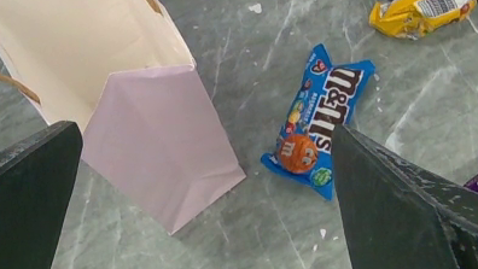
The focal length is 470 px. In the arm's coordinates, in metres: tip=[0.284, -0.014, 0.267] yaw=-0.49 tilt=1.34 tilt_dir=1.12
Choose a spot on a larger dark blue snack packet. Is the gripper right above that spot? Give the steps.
Larger dark blue snack packet: pixel (332, 88)
Spot straight below the gripper: (276, 247)
Offset right in the picture ≈ 0.053 m
Offset up in the picture ≈ 0.121 m
Picture right, in the arm's axes = (cos(yaw), sin(yaw)) = (cos(-0.49), sin(-0.49)) = (0.882, -0.471)
Picture up, in the arm's axes = (-sin(yaw), cos(yaw)) = (0.471, 0.882)
Move = offset right × picture right + offset up × picture up = 0.053 × (0.882, -0.471) + 0.121 × (0.471, 0.882) = (0.104, 0.082) m
Target = tip + move = (0.284, -0.014) + (0.104, 0.082) = (0.388, 0.068) m
Length of the move = √(0.104² + 0.082²) = 0.132 m
Lined up (within 0.02 m)? 0.132 ≥ 0.02, so no
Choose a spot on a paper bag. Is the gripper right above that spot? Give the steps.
Paper bag: pixel (98, 54)
Spot straight below the gripper: (276, 247)
Offset right in the picture ≈ -0.144 m
Offset up in the picture ≈ 0.153 m
Picture right, in the arm's axes = (cos(yaw), sin(yaw)) = (cos(-0.49), sin(-0.49)) = (0.882, -0.471)
Picture up, in the arm's axes = (-sin(yaw), cos(yaw)) = (0.471, 0.882)
Move = offset right × picture right + offset up × picture up = -0.144 × (0.882, -0.471) + 0.153 × (0.471, 0.882) = (-0.055, 0.203) m
Target = tip + move = (0.284, -0.014) + (-0.055, 0.203) = (0.229, 0.189) m
Length of the move = √((-0.055)² + 0.203²) = 0.210 m
Lined up (within 0.02 m)? 0.210 ≥ 0.02, so no
